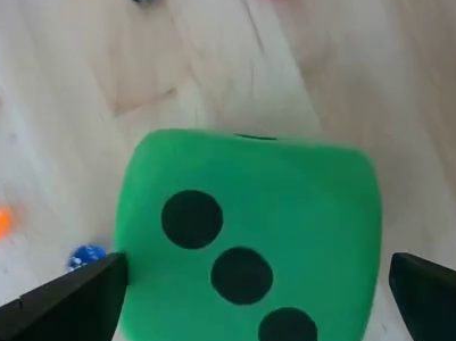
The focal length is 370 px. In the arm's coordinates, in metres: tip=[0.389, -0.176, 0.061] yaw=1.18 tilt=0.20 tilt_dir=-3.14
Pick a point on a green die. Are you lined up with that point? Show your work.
Green die: pixel (247, 262)
Spot straight below the gripper: (261, 266)
Offset right in the picture ≈ -0.005 m
Offset up in the picture ≈ 0.003 m
Picture right, in the arm's axes = (cos(yaw), sin(yaw)) = (cos(1.18), sin(1.18)) = (0.381, 0.925)
Picture up, in the arm's axes = (-sin(yaw), cos(yaw)) = (-0.925, 0.381)
Move = offset right × picture right + offset up × picture up = -0.005 × (0.381, 0.925) + 0.003 × (-0.925, 0.381) = (-0.005, -0.003) m
Goal = tip + move = (0.389, -0.176) + (-0.005, -0.003) = (0.384, -0.179) m
Length of the move = √((-0.005)² + (-0.003)²) = 0.006 m
Lined up (within 0.02 m)? 0.006 < 0.02, so yes
